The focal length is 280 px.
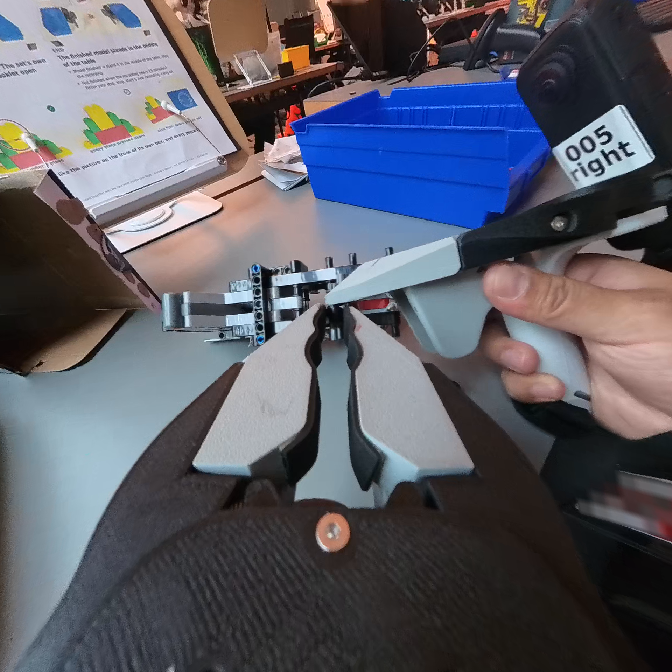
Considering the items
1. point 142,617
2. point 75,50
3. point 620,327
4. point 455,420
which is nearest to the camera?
point 142,617

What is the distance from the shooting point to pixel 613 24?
0.118 m

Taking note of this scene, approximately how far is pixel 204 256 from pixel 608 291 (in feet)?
1.311

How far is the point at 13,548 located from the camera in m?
0.165

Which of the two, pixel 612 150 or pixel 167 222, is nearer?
pixel 612 150

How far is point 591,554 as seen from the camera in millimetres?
192

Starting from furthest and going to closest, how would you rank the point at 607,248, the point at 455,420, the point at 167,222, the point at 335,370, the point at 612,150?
the point at 167,222 → the point at 607,248 → the point at 335,370 → the point at 612,150 → the point at 455,420

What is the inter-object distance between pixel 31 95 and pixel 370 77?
0.729 meters

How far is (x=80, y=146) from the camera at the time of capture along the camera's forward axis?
32.8cm

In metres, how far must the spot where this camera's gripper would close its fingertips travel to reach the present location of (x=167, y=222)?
0.451

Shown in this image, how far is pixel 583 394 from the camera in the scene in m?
0.149

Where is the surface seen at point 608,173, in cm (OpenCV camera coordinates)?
(14.1, -8.4, 14.7)

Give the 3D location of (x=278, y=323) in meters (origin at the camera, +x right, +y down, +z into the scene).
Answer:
(-0.039, -0.008, 0.190)

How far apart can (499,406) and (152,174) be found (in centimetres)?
46.7

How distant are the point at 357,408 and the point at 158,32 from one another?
1.877 ft

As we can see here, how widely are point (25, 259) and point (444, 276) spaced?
36.7 centimetres

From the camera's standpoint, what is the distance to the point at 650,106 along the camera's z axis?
0.123m

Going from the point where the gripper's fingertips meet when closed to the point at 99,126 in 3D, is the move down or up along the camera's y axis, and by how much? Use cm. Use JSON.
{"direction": "up", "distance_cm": 23.6}

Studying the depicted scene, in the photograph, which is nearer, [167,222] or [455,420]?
[455,420]

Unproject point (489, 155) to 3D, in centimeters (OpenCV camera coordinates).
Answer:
(14.6, -17.2, 26.9)

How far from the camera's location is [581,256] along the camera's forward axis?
0.139m

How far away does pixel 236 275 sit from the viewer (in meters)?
0.335

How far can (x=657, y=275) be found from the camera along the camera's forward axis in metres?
0.119

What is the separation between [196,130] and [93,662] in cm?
52.2

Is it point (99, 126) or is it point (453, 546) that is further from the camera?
point (99, 126)

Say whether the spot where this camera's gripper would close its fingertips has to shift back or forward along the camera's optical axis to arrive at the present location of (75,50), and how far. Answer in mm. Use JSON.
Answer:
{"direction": "forward", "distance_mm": 173}

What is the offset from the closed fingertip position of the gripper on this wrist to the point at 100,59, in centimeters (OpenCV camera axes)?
(-28.2, -31.7, 18.6)
